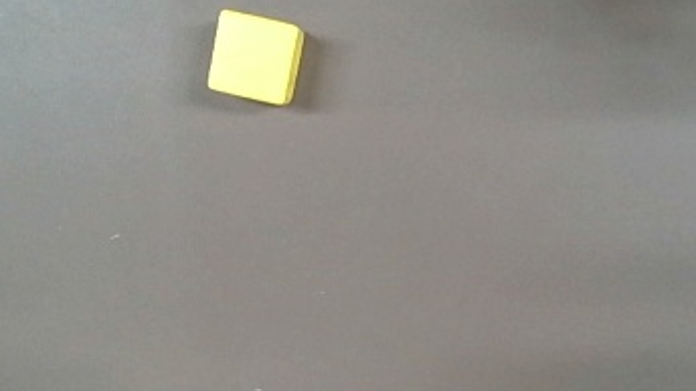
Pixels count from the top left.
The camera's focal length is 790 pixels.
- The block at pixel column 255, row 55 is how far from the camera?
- 19.2 in.
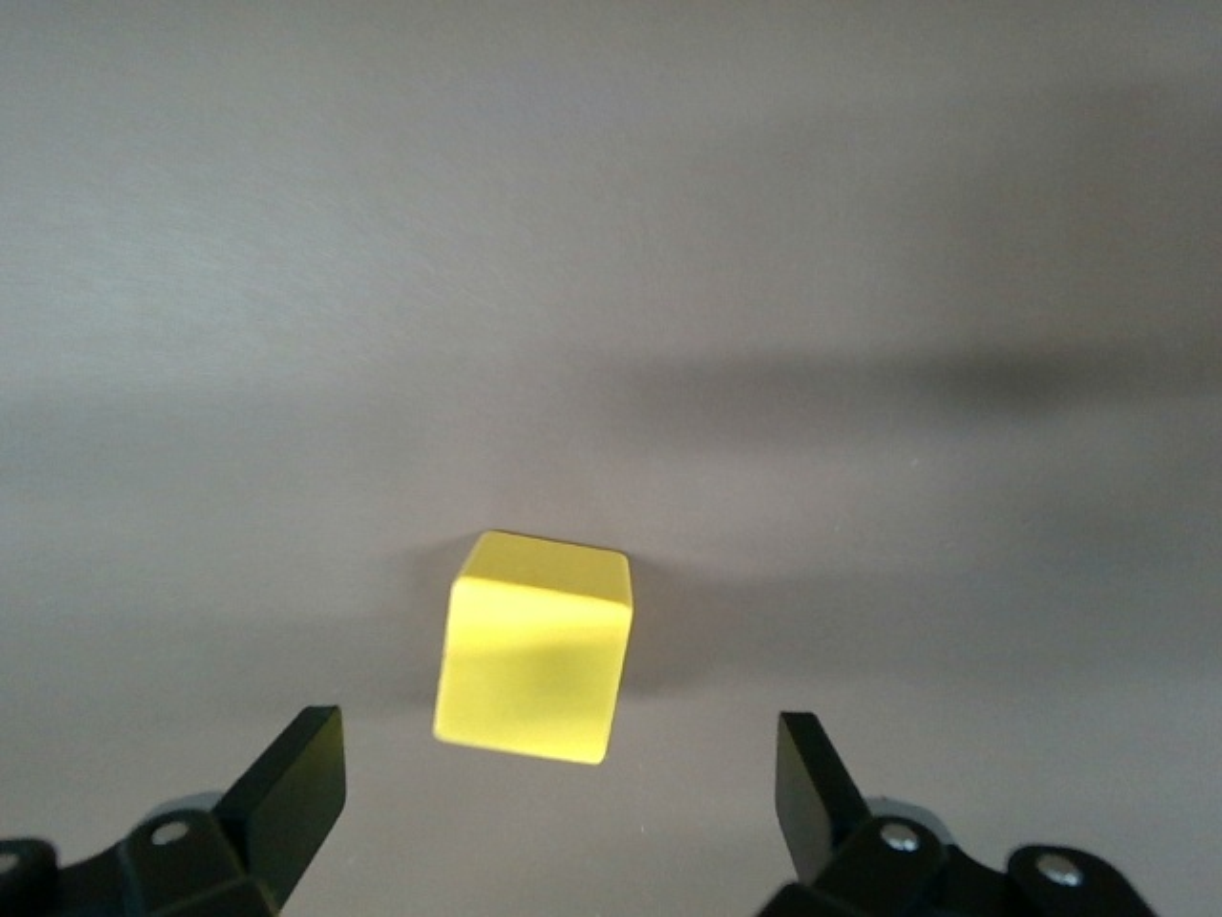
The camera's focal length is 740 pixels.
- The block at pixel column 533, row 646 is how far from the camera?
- 8.1 in.
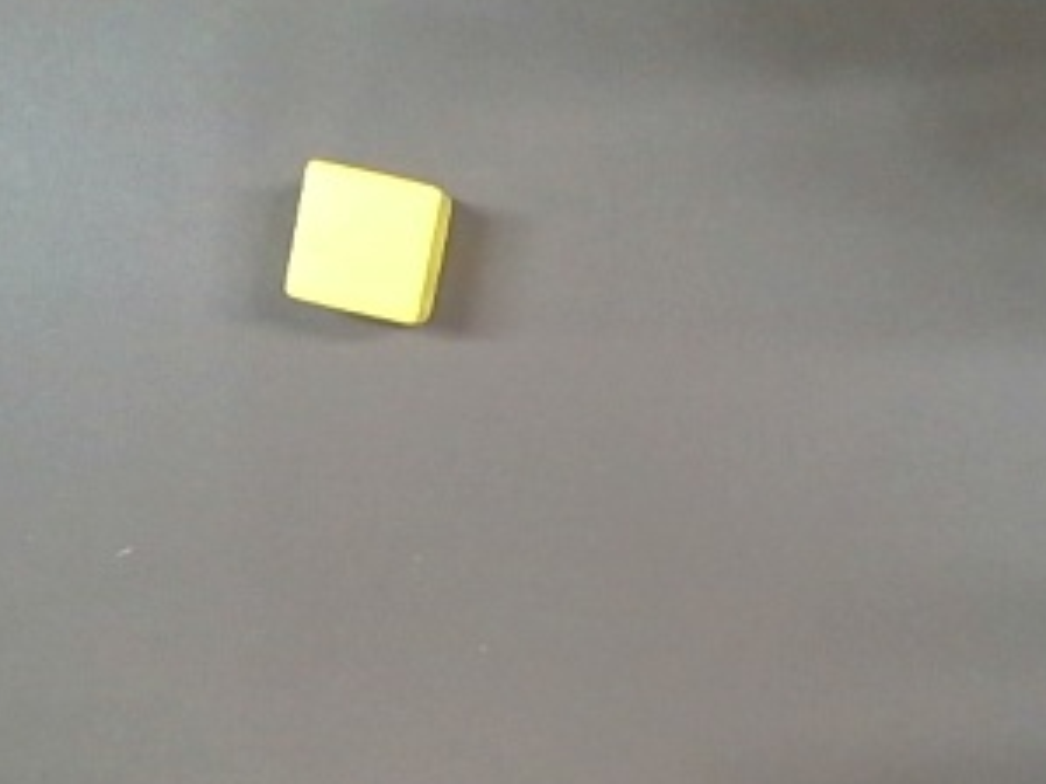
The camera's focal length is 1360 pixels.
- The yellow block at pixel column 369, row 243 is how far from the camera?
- 19.2 in.
